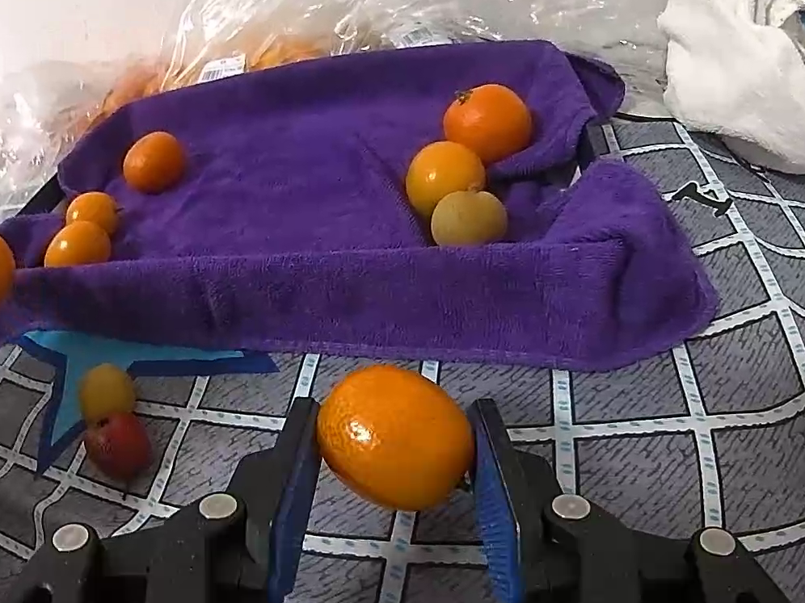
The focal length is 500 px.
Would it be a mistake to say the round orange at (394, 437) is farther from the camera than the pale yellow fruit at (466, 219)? yes
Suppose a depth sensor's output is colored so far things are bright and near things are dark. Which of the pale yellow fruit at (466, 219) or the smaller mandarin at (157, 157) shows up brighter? the smaller mandarin
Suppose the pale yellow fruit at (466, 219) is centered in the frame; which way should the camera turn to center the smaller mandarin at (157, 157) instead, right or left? left
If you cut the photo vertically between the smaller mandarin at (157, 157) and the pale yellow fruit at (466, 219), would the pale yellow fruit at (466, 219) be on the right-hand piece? yes
